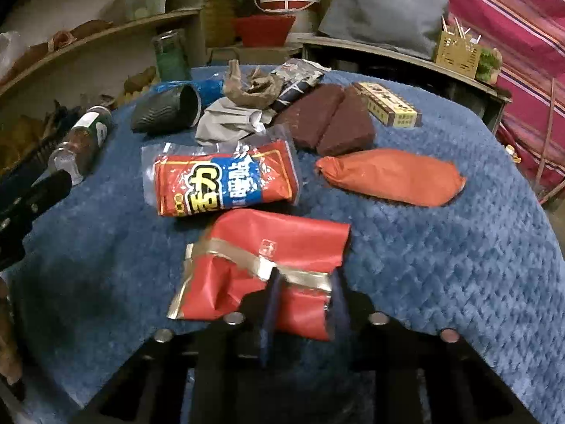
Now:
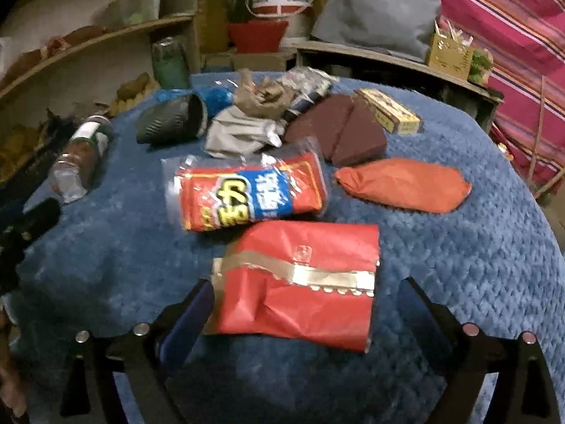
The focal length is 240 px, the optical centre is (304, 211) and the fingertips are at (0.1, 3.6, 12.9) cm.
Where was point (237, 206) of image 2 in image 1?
[207, 193]
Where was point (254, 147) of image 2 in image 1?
[240, 135]
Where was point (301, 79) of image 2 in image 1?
[294, 70]
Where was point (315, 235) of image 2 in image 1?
[281, 227]
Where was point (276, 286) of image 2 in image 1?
[238, 277]
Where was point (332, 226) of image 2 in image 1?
[300, 218]
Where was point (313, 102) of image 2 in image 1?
[302, 92]
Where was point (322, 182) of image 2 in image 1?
[293, 170]
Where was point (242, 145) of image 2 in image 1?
[229, 134]
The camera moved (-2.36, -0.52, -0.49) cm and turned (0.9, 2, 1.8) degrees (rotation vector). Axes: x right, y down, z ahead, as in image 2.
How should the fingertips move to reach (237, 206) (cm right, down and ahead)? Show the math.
Match in image 1: (207, 193)
Lens distortion: too large to triangulate
Estimated depth ≈ 14.0 cm
Right of the camera ≈ -4.1 cm
Down from the camera ≈ -0.3 cm
From the fingertips = (right, down, depth) - fingertips = (-4.1, -0.3, 14.0) - (0.1, 3.6, 12.9) = (-4.2, -3.9, 1.1) cm
Between the fingers? no
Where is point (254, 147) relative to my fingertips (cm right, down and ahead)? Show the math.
Match in image 1: (240, 135)
Lens distortion: too large to triangulate
Estimated depth ≈ 21.7 cm
Right of the camera ≈ -4.7 cm
Down from the camera ≈ -6.0 cm
From the fingertips = (right, down, depth) - fingertips = (-4.7, -6.0, 21.7) - (0.1, 3.6, 12.9) = (-4.8, -9.6, 8.8) cm
Between the fingers? no
